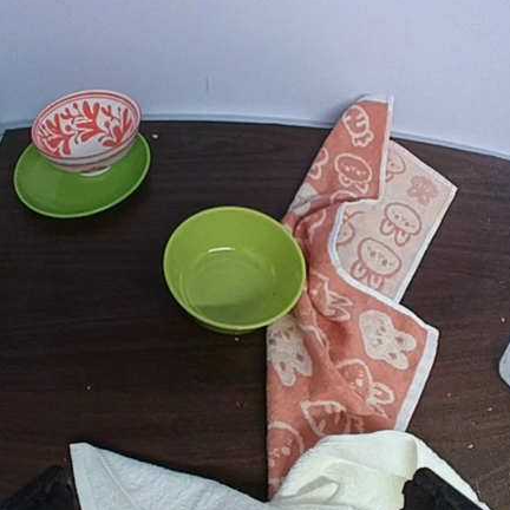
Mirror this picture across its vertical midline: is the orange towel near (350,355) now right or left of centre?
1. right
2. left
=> 2
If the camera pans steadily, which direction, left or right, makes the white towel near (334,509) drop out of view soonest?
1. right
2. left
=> 2
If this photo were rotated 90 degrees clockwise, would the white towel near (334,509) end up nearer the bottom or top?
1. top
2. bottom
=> 2
